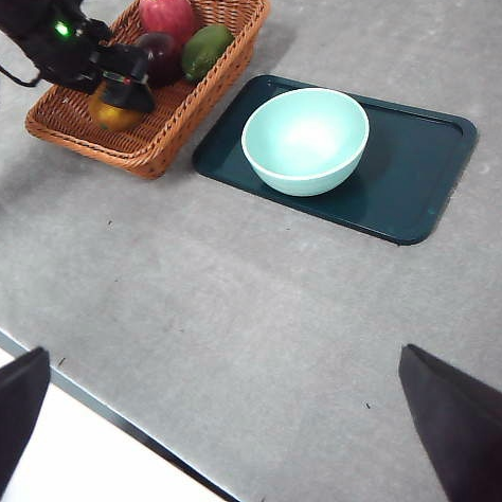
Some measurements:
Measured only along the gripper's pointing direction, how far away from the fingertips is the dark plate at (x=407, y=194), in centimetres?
34.1 centimetres
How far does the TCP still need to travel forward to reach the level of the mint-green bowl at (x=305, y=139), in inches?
16.1 inches
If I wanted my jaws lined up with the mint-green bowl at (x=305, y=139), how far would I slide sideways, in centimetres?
right 8.6 centimetres
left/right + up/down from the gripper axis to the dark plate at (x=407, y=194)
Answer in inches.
right 6.9 inches, then down 1.9 inches
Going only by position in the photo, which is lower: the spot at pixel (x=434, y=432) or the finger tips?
the spot at pixel (x=434, y=432)
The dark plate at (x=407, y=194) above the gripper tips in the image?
yes
